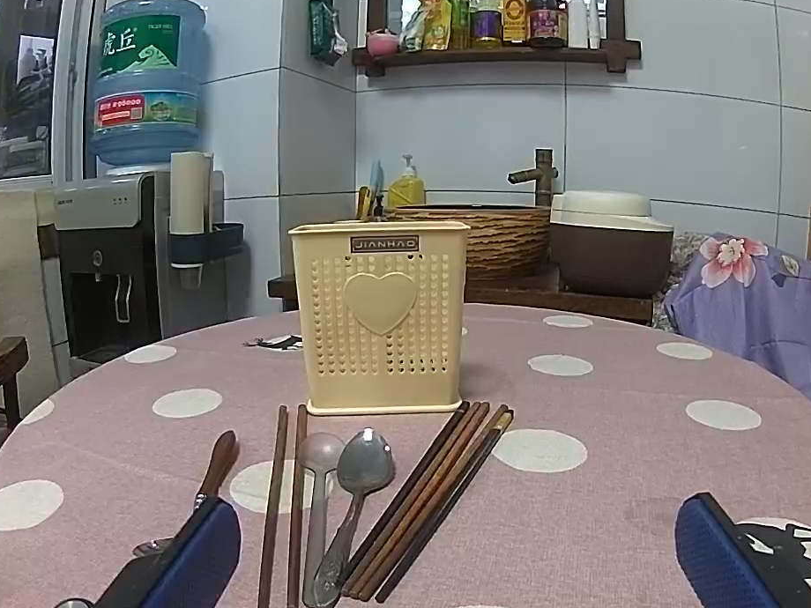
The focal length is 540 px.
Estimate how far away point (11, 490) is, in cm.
28.3
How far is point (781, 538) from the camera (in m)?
0.26
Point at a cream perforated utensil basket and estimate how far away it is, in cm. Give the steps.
Position in the image: (378, 287)
Edge pixels: (379, 223), (380, 412)
Size in pixels = sqrt((380 - 379)**2 + (412 - 223)**2) = 189 px
Physical size ~ 15.7 cm
Distance = focal length * physical size / size in pixels = 540 * 15.7 / 189 = 44.9 cm
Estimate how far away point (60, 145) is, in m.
0.99
